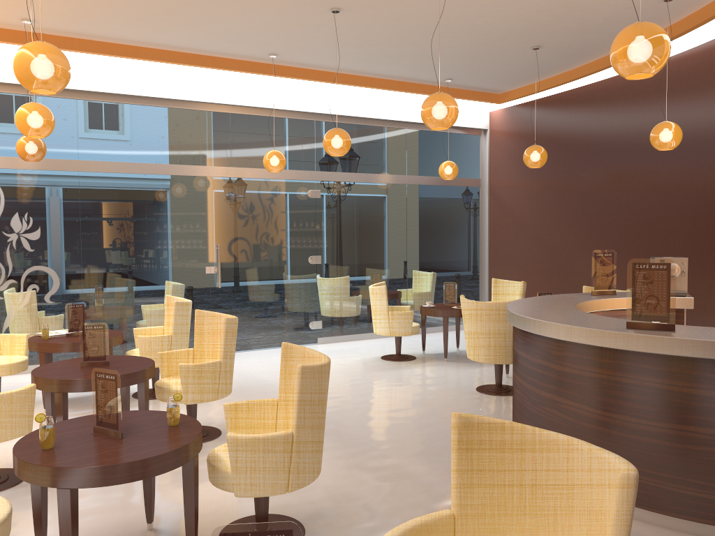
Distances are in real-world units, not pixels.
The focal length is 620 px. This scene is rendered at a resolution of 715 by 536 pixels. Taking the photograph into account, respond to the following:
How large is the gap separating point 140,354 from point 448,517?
187 inches

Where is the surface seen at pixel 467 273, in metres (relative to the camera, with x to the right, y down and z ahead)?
(1.92, 0.10, 10.83)

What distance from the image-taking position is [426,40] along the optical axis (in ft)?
24.5

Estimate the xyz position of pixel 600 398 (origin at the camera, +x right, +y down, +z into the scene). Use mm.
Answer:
(1451, 777, 3693)

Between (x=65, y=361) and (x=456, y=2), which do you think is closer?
(x=65, y=361)

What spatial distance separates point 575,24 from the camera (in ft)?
22.7

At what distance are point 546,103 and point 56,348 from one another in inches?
302

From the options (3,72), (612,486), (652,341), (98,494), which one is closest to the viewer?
(612,486)

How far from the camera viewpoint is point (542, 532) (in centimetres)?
210

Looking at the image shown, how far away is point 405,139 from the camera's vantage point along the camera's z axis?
1010 cm

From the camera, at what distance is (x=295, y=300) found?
9284 millimetres

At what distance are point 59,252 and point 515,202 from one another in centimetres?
691

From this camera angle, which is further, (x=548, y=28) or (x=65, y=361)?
(x=548, y=28)

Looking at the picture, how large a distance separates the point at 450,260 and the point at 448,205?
3.10 feet

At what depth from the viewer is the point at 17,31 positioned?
6.96 m

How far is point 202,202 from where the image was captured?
337 inches

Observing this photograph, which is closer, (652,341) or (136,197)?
(652,341)

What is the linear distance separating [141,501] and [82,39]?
568 centimetres

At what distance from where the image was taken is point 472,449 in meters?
2.22

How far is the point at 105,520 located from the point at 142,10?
5.02 metres

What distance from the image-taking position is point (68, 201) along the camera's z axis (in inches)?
305

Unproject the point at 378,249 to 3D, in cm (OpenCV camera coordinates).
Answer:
(34, -30, 995)

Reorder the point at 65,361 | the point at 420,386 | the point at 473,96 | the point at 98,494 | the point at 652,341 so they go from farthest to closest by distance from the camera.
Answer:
the point at 473,96, the point at 420,386, the point at 65,361, the point at 98,494, the point at 652,341
